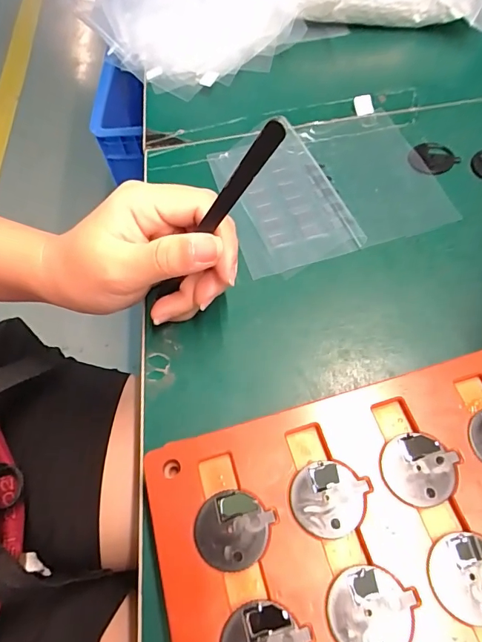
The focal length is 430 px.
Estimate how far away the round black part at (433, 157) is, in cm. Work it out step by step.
Edges: (407, 159), (459, 159)
Real size: about 3.7 cm
Apparent size = 459 - 407 = 52 px
Depth = focal length * real size / apparent size = 430 * 3.7 / 52 = 30.6 cm
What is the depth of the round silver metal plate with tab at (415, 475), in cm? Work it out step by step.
Edges: (380, 461), (459, 461)
Real size: about 3.2 cm
Apparent size = 459 - 380 = 79 px
Depth = focal length * real size / apparent size = 430 * 3.2 / 79 = 17.4 cm
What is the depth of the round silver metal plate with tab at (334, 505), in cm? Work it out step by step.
Edges: (289, 491), (369, 491)
Real size: about 3.2 cm
Apparent size = 369 - 289 = 80 px
Depth = focal length * real size / apparent size = 430 * 3.2 / 80 = 17.2 cm
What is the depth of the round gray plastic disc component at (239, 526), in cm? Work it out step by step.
Edges: (195, 520), (276, 520)
Real size: about 3.2 cm
Apparent size = 276 - 195 = 81 px
Depth = focal length * real size / apparent size = 430 * 3.2 / 81 = 17.0 cm
